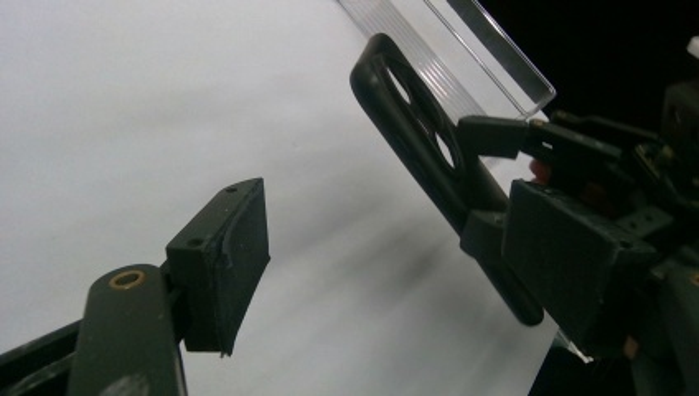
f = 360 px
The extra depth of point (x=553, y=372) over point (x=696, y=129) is 141 mm.
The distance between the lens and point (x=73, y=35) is 224 mm.
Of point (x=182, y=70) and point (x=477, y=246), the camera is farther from point (x=182, y=70).
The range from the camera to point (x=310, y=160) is 265 mm.
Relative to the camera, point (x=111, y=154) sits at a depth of 200 mm.
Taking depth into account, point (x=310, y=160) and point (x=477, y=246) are 149 mm apart.
